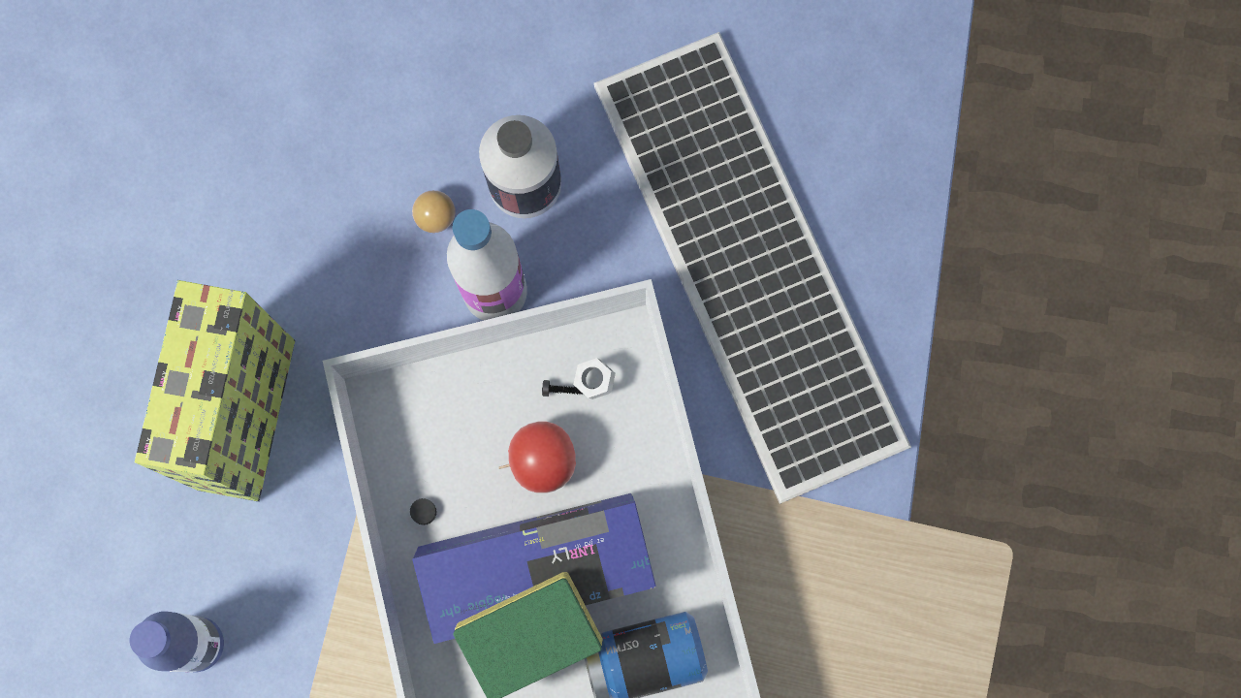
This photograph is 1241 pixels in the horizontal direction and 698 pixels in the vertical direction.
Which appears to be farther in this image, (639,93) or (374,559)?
(639,93)

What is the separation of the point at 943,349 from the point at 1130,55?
53.5cm

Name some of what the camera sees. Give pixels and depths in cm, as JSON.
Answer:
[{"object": "cap", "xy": [423, 511], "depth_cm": 158.3}, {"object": "bolt", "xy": [558, 389], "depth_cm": 160.4}]

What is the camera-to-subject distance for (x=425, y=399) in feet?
5.30

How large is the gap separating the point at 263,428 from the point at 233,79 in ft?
1.16

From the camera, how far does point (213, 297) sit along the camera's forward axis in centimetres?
142.8

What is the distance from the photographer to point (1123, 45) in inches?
103.26

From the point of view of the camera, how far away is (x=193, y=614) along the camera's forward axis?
62.36 inches

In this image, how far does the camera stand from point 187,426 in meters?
1.41

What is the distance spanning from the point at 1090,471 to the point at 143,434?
152.3 cm

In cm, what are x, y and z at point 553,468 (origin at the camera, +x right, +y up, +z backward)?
(-5.9, -10.5, -154.2)

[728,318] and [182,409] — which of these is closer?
[182,409]

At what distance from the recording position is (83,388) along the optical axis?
162.5cm

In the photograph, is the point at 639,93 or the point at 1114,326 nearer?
the point at 639,93

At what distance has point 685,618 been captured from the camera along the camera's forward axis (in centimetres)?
152.4

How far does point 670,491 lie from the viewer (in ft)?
5.24

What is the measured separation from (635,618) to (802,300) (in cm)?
32.9

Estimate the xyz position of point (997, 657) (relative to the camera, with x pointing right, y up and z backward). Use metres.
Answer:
(0.528, -0.433, -2.454)
